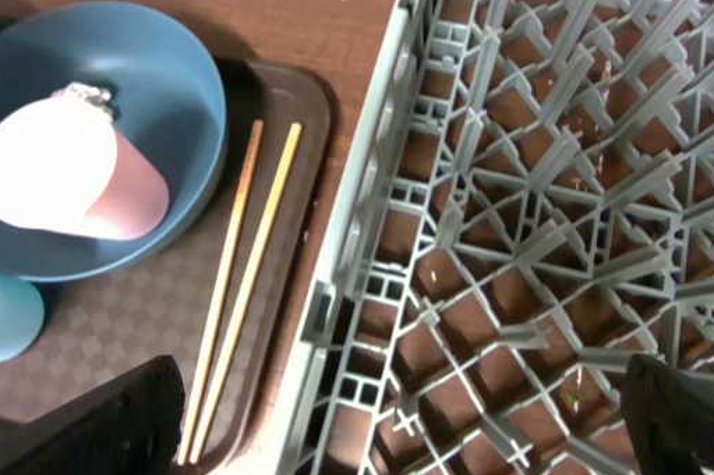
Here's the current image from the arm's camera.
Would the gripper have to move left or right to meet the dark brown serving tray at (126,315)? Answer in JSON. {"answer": "left"}
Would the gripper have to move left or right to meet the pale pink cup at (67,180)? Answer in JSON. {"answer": "left"}
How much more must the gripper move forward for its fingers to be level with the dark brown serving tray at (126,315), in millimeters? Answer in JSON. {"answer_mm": 186}
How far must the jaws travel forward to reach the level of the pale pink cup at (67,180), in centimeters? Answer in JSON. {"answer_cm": 15.9}
